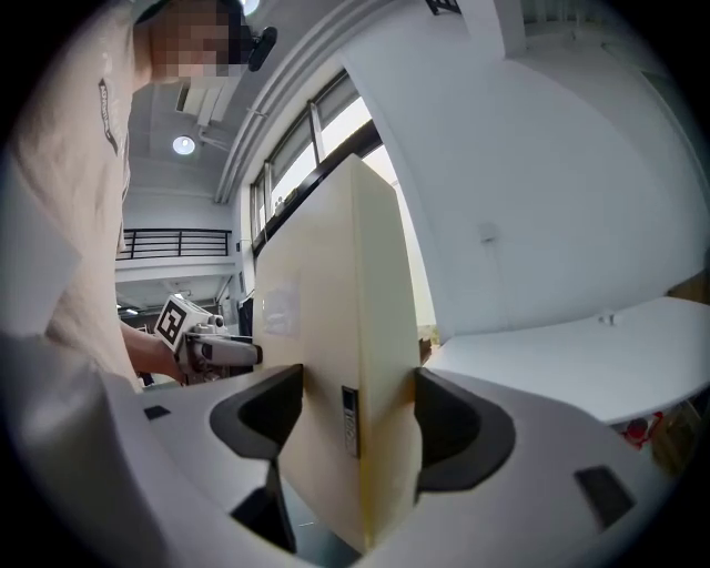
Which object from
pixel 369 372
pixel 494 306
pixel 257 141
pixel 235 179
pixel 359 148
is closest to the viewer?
pixel 369 372

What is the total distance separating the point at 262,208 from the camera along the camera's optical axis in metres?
3.24

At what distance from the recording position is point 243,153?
110.85 inches

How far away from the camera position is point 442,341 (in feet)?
2.82

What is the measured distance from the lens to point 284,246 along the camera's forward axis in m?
0.14

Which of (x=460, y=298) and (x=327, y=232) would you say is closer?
(x=327, y=232)

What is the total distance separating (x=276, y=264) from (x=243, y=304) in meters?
2.87

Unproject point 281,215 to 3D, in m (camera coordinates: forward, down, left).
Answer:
(2.375, -1.075, 1.162)

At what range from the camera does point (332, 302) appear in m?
0.10

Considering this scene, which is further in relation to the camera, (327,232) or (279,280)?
(279,280)

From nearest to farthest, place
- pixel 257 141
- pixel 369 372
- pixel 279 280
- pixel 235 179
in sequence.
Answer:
pixel 369 372 → pixel 279 280 → pixel 257 141 → pixel 235 179

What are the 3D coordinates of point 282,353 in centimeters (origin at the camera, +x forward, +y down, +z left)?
(12.7, 5.7, 6.1)

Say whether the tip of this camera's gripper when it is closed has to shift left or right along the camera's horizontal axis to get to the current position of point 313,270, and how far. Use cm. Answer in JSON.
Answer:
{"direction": "left", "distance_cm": 2.2}

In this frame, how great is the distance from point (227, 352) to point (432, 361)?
0.69 metres

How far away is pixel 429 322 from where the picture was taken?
1233 mm

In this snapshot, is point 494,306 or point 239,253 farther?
point 239,253

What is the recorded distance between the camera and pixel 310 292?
0.11 meters

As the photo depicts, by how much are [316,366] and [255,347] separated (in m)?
0.12

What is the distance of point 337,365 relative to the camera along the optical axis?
8.6 cm

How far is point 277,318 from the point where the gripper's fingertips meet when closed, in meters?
0.07

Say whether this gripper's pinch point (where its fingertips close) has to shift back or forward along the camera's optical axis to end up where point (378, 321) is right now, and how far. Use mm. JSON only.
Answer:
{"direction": "back", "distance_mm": 19}

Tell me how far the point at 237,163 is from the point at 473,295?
5.01m

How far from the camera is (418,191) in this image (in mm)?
884

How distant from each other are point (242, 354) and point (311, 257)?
0.493ft

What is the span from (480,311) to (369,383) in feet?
3.02

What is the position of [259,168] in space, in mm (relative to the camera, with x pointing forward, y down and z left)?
(3215, -2805, 2326)

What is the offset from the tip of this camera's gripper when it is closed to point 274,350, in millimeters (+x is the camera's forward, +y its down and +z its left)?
(31, 6, 66)
